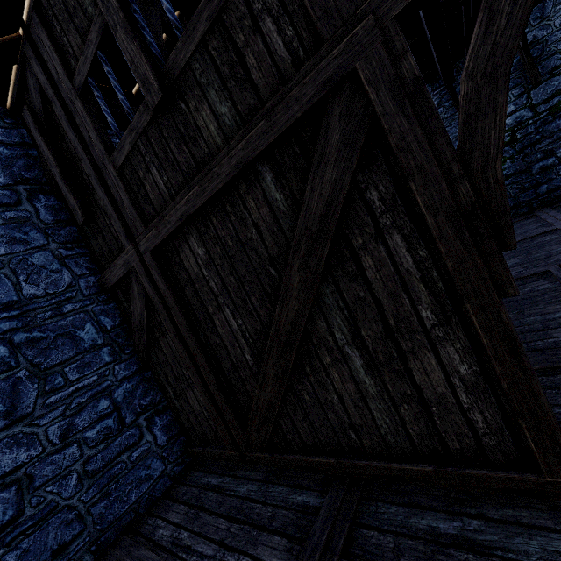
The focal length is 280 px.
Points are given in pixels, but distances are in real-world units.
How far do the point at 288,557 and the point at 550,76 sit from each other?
14.0 m

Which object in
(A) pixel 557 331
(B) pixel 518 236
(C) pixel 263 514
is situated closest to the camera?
(C) pixel 263 514

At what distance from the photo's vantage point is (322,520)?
2373mm

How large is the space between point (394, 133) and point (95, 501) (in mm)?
4896

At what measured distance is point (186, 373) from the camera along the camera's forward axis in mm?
3779

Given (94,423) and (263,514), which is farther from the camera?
(94,423)

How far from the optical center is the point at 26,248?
373 centimetres

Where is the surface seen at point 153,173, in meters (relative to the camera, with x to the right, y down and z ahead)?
(-1.29, -1.08, 2.85)

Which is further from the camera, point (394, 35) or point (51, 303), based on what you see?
point (51, 303)

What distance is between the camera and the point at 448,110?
1064 cm

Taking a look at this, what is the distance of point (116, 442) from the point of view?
3.74 metres

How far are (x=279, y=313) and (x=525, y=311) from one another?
3.90m

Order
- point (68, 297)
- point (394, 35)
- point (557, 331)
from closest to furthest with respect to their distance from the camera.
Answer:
1. point (394, 35)
2. point (557, 331)
3. point (68, 297)

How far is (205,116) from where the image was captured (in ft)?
7.52

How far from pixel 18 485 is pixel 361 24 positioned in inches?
199

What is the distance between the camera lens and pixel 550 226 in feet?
24.1

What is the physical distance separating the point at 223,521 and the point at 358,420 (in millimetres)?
1866

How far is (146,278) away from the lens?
343 centimetres

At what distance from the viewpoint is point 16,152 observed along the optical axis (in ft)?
13.1

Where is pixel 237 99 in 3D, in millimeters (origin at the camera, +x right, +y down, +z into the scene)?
(-317, -1349, 2090)

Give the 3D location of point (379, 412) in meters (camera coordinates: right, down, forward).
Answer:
(0.81, 1.08, 2.29)

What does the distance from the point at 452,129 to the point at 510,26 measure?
1194 cm

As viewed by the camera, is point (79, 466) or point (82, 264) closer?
point (79, 466)
